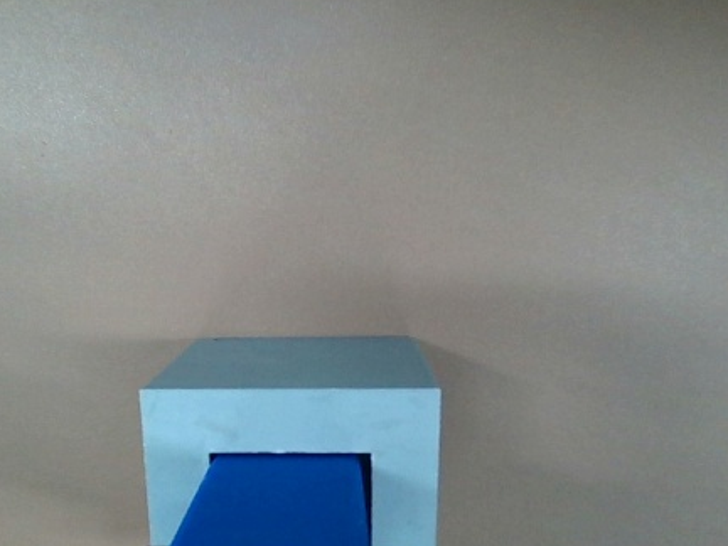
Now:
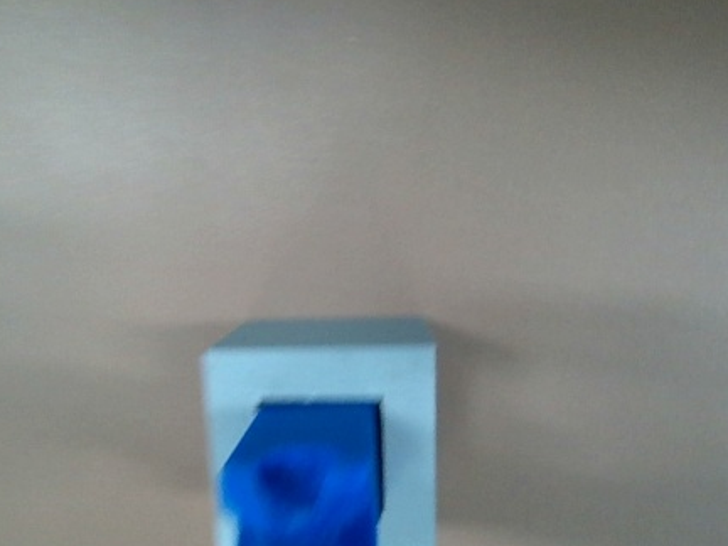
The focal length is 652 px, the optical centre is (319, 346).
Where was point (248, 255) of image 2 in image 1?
[200, 253]
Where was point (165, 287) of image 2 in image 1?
[96, 291]
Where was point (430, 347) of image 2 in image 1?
[434, 393]
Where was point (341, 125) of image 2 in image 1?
[317, 94]
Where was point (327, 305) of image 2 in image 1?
[297, 317]
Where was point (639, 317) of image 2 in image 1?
[666, 336]
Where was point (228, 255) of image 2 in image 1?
[175, 253]
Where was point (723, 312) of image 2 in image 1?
out of view
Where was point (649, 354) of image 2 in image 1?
[675, 379]
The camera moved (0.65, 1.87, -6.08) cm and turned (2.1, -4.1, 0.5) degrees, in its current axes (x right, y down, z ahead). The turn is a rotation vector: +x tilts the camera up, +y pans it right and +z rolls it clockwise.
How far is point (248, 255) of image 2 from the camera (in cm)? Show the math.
Same point in image 1: (200, 253)
Lens distortion: small
With the camera's turn undone = (200, 253) rotated by (-2.1, 4.1, -0.5) degrees = (247, 279)
Shift in y = 279 − 255 = 24 px
Pixels from centre = 279 − 346 = -67 px
Depth = (focal length × move down − pixels from centre × move ahead) / shift = (652 × 1.87 − (-67) × (-6.08)) / 24 = (1219.24 − 407.36) / 24 = 811.88 / 24 = 33.8 cm
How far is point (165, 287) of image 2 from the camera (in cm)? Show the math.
Same point in image 1: (96, 291)
Lens distortion: small
With the camera's turn undone = (96, 291) rotated by (-2.1, 4.1, -0.5) degrees = (147, 318)
Shift in y = 318 − 287 = 31 px
Pixels from centre = 318 − 346 = -28 px
Depth = (focal length × move down − pixels from centre × move ahead) / shift = (652 × 1.87 − (-28) × (-6.08)) / 31 = (1219.24 − 170.24) / 31 = 1049 / 31 = 33.8 cm
